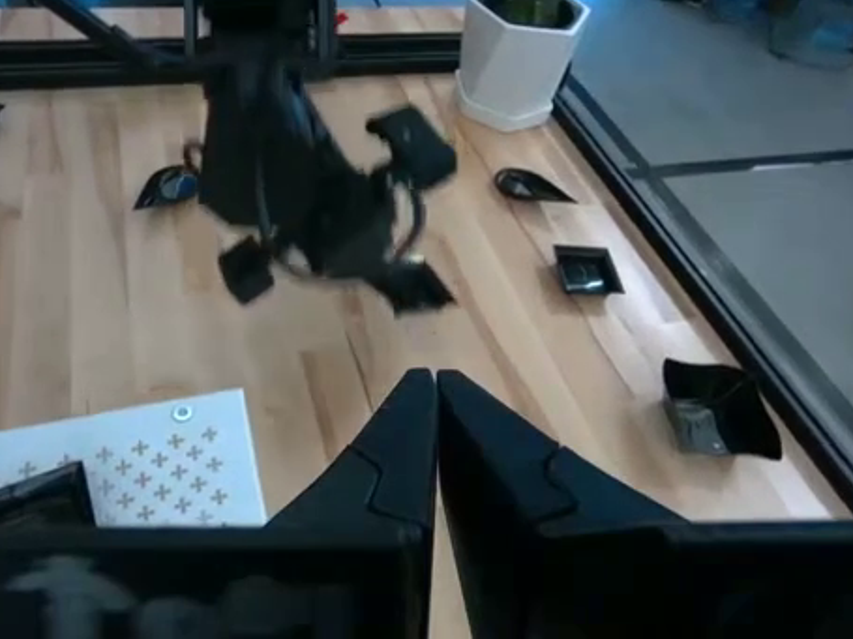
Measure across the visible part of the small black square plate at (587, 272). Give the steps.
Physical size ~ 6.1 cm
Opposite edges: (557, 270), (615, 270)
Apparent size = 615 - 557 = 58 px
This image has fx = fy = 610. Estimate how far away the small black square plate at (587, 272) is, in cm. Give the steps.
Depth = focal length * physical size / apparent size = 610 * 6.1 / 58 = 64.2 cm
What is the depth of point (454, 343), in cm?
54.8
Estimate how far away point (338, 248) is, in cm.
36.9
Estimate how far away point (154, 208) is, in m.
0.599
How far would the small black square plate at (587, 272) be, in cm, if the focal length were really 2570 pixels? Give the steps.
Depth = focal length * physical size / apparent size = 2570 * 6.1 / 58 = 270.3 cm
